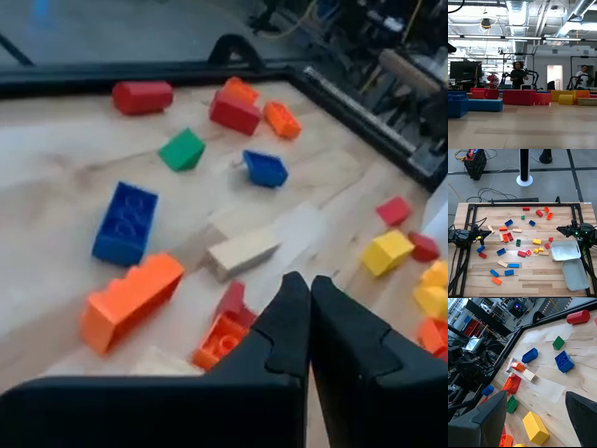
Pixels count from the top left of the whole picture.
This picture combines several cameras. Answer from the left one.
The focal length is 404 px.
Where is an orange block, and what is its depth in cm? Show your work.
Pixel: (131, 299)
Opposite edges: (82, 337), (173, 258)
Span in the image = √((173 - 82)² + (337 - 258)²) = 121 px
Actual span ≈ 7.0 cm
Depth = focal length · actual span / span in the image = 404 · 7.0 / 121 = 23.4 cm
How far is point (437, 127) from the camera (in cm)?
57.4
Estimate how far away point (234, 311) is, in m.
0.259
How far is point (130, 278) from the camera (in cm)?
23.7
